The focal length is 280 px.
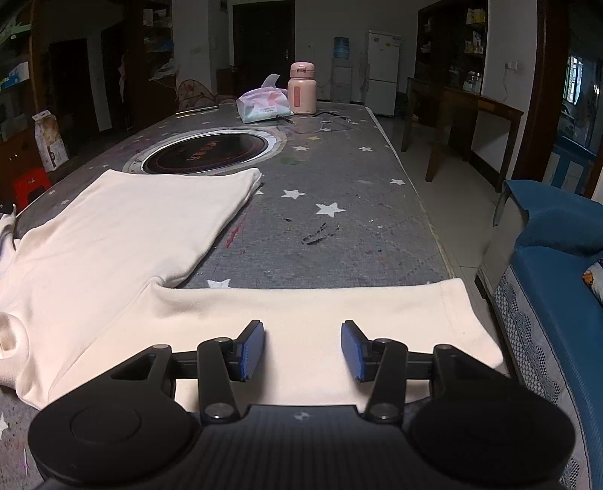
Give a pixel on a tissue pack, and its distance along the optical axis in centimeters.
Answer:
[264,104], 59.4 centimeters

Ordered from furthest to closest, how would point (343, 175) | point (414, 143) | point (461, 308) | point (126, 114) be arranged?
point (126, 114)
point (414, 143)
point (343, 175)
point (461, 308)

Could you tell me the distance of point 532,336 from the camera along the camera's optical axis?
0.619 m

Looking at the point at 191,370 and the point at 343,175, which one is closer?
the point at 191,370

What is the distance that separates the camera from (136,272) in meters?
0.203

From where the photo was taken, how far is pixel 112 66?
2.858 metres

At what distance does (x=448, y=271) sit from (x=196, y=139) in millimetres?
551

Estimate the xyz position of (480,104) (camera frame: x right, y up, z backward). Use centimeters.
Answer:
(130.9, 114.6, -149.3)

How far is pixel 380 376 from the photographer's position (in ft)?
0.239

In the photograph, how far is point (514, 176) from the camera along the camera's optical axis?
1711mm

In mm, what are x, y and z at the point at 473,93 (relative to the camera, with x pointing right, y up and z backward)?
(1413, 1375, -1661)

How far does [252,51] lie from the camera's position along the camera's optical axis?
365.7 centimetres

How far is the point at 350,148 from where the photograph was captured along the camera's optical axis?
45.6 centimetres

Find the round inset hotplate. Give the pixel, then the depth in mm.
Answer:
(207, 150), 471 mm

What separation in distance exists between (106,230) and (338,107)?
2.516 ft

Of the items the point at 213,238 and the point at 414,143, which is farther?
the point at 414,143

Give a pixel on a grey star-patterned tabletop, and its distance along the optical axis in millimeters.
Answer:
(339, 226), 264 millimeters

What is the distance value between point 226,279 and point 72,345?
0.133 meters

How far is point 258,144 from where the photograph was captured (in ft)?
1.581

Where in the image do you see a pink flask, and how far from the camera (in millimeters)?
[302,88], 631 millimeters

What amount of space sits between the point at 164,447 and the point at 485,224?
1978mm
